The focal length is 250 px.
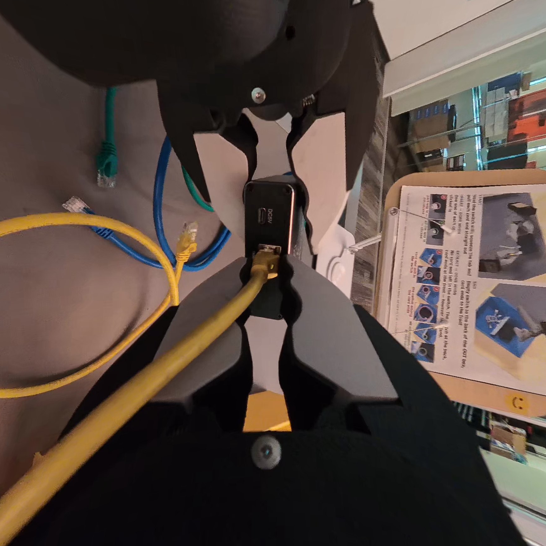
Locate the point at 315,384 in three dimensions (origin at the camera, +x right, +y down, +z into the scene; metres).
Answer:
(0.011, 0.030, 0.067)

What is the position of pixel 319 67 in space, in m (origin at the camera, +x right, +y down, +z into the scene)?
(0.018, -0.079, 0.099)

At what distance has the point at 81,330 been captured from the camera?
0.710ft

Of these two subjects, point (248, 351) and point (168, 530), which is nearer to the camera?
point (168, 530)

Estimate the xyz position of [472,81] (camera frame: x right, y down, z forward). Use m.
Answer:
(2.052, -1.968, 2.656)

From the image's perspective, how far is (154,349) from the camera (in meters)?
0.077

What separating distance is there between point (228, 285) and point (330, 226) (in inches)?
3.29

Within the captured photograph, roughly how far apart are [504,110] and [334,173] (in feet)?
12.410

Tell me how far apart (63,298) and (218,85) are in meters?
0.206

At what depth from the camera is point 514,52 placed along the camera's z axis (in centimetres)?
243.8

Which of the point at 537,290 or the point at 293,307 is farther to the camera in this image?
the point at 537,290

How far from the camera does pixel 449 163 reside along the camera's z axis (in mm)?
3803

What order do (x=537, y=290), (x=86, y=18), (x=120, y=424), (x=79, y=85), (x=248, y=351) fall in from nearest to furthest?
(x=86, y=18), (x=120, y=424), (x=248, y=351), (x=79, y=85), (x=537, y=290)

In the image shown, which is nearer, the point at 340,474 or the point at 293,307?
the point at 340,474

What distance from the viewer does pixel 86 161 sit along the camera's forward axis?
217 millimetres

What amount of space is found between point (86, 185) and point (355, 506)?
0.272 metres

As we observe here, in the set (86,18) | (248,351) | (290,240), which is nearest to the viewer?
(86,18)

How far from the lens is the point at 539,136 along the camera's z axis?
2976mm

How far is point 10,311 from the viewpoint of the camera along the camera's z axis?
184mm

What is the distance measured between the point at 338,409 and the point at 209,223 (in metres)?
0.283

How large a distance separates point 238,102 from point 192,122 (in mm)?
27

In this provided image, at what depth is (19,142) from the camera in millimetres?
185

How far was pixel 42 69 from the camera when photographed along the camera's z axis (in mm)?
194
